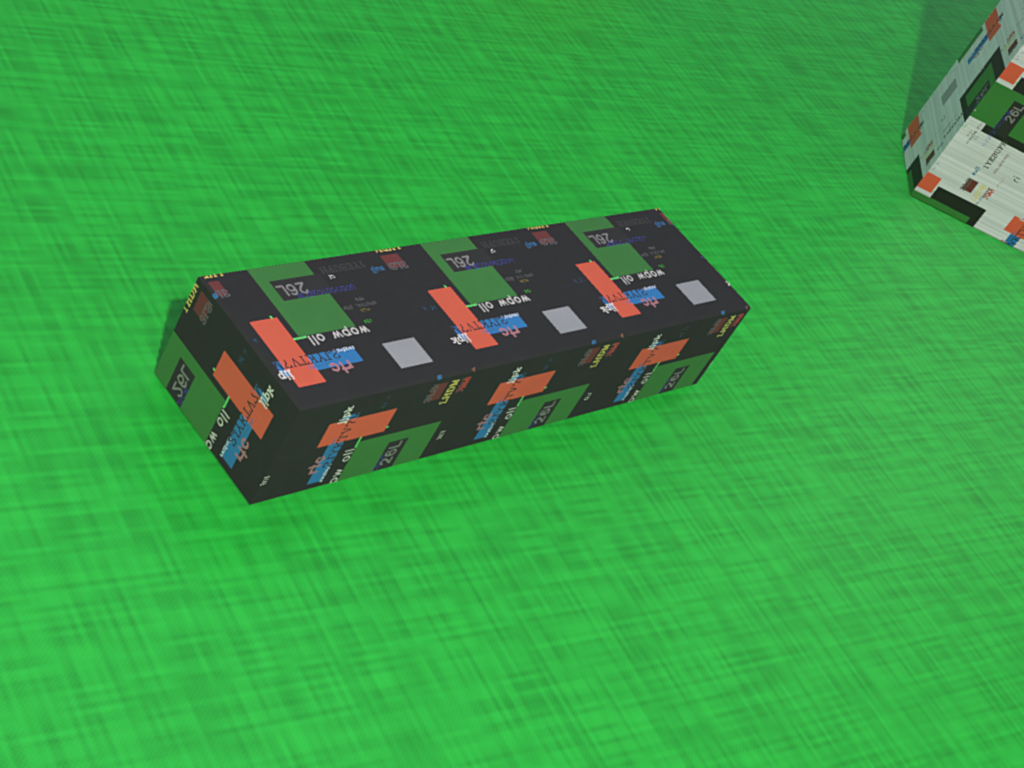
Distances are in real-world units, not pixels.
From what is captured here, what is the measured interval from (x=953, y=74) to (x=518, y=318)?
366mm

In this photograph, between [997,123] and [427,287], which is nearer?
[427,287]

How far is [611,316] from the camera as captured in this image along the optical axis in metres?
0.521

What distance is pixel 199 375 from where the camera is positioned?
0.454 m

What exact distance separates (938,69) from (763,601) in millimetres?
466

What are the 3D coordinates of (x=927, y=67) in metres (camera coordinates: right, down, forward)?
(0.213, -0.162, 0.892)

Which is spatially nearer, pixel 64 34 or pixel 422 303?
pixel 422 303

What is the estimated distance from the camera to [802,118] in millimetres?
777

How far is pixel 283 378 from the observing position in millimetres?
433

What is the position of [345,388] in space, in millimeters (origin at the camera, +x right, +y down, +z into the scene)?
(-42, 1, 441)

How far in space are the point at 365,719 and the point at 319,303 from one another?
11.2 centimetres

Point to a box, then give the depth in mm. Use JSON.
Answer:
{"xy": [439, 345], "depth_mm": 472}

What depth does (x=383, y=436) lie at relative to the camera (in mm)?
467

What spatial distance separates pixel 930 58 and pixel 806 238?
10.04 inches

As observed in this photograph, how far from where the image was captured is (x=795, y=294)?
660 mm

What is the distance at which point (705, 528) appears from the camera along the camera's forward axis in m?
0.530

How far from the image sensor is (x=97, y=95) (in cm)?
54.8

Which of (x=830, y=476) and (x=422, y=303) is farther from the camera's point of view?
(x=830, y=476)
